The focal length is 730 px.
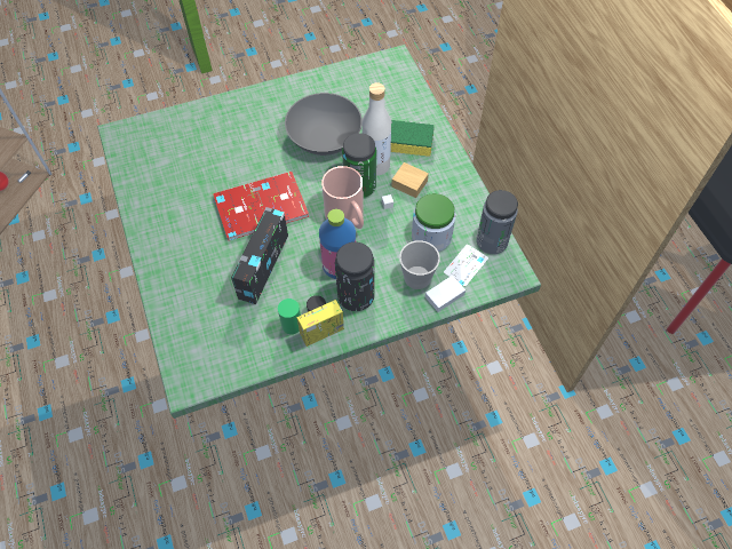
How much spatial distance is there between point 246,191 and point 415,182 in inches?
14.10

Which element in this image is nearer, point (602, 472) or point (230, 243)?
point (230, 243)

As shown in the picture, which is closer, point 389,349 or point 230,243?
point 230,243

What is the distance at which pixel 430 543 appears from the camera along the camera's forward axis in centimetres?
198.4

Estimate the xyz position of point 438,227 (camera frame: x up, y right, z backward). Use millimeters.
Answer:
(92, 140, -1413)

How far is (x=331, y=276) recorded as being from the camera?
145.9 cm

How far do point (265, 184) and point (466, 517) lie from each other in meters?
1.09

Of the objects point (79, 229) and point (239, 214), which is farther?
point (79, 229)

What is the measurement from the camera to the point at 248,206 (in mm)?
1538

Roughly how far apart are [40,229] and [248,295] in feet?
4.65

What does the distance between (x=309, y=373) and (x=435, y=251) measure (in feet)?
3.11

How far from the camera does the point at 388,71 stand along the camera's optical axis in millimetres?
1749

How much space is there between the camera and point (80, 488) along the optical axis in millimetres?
2068

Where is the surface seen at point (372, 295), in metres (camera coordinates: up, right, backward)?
(-0.040, 0.012, -1.404)

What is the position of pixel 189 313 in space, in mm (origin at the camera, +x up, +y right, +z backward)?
(-76, -341, -1426)

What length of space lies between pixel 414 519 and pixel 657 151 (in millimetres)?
1181

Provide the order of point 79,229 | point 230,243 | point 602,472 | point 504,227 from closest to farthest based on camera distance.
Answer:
point 504,227
point 230,243
point 602,472
point 79,229

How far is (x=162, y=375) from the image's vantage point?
136.2 cm

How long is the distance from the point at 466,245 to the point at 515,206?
159 millimetres

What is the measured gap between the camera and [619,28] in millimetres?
1389

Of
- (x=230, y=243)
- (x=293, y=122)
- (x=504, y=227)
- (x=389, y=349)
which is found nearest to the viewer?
(x=504, y=227)

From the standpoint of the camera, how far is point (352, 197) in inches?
56.53

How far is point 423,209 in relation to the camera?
1.43 metres
